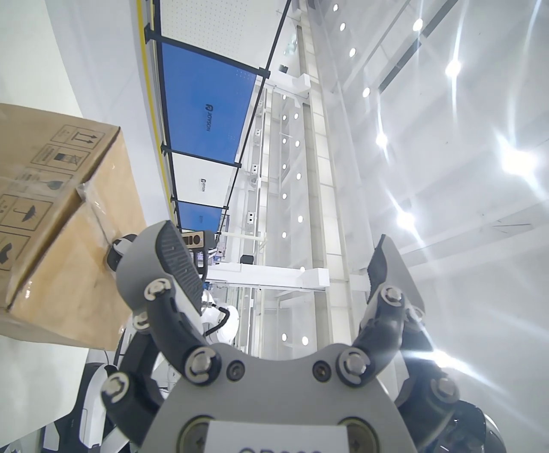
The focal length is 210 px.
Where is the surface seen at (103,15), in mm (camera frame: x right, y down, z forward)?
(-1090, -1297, 1094)

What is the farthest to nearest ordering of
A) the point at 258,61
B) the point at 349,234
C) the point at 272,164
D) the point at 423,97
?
the point at 272,164, the point at 349,234, the point at 423,97, the point at 258,61

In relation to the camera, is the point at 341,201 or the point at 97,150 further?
the point at 341,201

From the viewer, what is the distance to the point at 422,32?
638.0 centimetres

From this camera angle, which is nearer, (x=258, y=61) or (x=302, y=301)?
(x=258, y=61)

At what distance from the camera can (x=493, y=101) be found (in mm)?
4858

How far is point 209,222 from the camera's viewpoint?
5098 mm

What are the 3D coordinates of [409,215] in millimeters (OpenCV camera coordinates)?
(4568, -391, 7175)

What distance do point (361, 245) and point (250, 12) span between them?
332.29 inches

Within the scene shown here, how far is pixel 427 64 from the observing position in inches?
251.23

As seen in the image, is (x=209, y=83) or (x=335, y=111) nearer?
(x=209, y=83)

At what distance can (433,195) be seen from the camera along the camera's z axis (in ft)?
21.114

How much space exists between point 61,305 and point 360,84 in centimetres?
1148.2

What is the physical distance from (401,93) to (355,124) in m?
2.169

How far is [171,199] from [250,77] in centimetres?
287.8

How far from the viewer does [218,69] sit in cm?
201.9

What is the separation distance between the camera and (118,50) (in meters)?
1.377

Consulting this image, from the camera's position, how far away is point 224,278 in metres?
7.840

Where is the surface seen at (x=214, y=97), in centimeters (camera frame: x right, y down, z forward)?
(-74.8, -147.6, 228.2)

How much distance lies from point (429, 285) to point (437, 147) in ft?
14.335

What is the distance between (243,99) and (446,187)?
665.8 centimetres

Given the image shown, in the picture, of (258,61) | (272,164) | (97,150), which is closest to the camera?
(97,150)

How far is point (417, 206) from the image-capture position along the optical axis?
691.5cm
